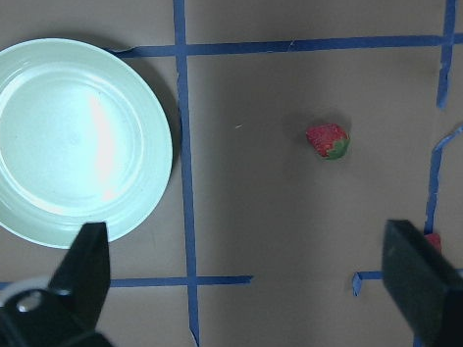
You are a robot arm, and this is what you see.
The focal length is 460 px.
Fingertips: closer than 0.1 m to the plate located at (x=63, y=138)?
no
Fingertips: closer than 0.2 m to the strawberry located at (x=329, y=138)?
no
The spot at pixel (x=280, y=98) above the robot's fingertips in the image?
yes
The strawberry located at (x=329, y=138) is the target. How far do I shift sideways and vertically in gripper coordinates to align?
0.086 m right; 0.027 m down
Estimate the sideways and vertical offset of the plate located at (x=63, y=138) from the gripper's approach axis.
0.156 m left; 0.033 m down
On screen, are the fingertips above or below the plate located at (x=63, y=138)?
below
